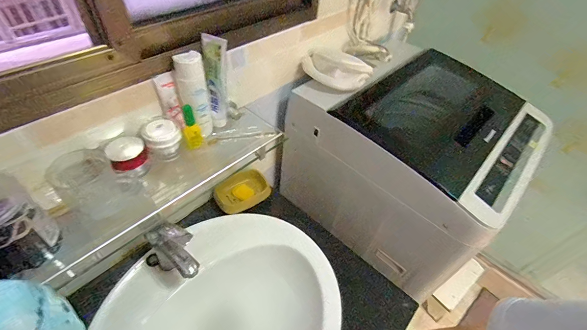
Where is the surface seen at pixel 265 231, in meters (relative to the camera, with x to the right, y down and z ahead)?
(-0.072, 0.173, 0.775)

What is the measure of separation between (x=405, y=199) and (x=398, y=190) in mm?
26

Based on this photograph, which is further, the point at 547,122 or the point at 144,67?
the point at 547,122

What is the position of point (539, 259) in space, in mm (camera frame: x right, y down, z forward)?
(1152, 445, 1402)

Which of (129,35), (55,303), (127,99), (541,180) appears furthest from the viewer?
(541,180)

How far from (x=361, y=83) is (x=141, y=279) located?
717 mm

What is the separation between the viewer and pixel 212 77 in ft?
1.933

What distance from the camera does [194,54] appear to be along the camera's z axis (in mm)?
531

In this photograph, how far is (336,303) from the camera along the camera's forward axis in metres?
0.686

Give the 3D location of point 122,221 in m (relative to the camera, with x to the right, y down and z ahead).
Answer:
(-0.331, 0.108, 0.578)

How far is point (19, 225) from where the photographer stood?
1.240 feet

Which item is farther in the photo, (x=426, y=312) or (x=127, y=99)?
(x=426, y=312)

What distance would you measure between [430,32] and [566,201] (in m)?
0.890

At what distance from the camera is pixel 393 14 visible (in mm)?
1122

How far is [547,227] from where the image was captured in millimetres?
1305

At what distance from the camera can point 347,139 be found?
742 millimetres

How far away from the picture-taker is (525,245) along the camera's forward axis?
1400mm

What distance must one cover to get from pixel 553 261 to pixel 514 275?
0.576 feet

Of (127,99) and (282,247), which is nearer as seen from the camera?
(127,99)

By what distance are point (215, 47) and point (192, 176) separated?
277mm

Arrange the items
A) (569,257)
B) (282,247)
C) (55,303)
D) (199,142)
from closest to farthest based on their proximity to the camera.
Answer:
(55,303), (199,142), (282,247), (569,257)

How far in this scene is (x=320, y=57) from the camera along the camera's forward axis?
81.5cm

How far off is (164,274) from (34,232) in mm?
334
